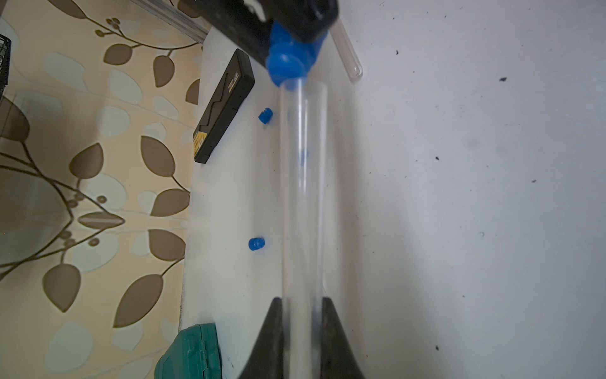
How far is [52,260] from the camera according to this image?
0.414 metres

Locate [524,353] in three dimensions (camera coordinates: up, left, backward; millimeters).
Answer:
(-85, -121, -115)

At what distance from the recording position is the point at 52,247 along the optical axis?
416 mm

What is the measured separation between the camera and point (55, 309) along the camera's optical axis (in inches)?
15.90

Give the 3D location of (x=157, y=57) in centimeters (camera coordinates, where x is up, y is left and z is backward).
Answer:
(36.7, 43.1, -62.8)

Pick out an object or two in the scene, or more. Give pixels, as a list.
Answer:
- test tube (303,197)

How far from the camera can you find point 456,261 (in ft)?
0.464

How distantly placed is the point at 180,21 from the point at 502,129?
34.83 inches

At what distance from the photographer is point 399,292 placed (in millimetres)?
164

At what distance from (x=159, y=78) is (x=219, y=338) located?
26.15 inches

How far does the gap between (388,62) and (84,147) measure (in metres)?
0.642

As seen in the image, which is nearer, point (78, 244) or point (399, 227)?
point (399, 227)

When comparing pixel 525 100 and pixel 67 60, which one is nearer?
pixel 525 100

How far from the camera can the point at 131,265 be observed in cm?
49.2

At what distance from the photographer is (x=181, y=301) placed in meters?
0.507

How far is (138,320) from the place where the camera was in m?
0.479

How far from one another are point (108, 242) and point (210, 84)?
0.439 meters

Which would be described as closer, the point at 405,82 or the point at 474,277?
the point at 474,277
